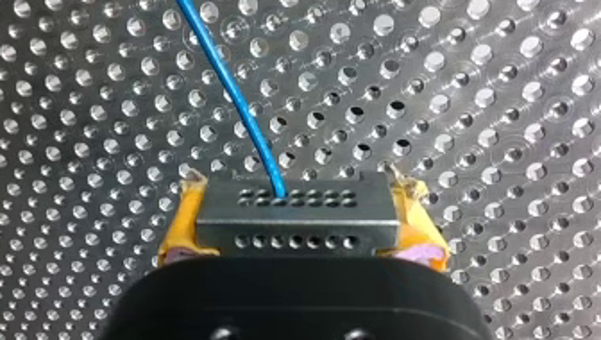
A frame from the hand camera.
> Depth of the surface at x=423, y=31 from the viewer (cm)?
Roughly 23.5 centimeters.
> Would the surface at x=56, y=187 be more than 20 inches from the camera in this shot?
nope
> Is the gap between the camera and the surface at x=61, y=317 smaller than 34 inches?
yep
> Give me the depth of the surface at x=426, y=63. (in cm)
24.1 centimeters.
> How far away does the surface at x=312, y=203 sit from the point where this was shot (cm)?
Depth: 12.6 centimeters.
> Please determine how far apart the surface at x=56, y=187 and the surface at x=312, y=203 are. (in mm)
Roughly 249 millimeters in a straight line.
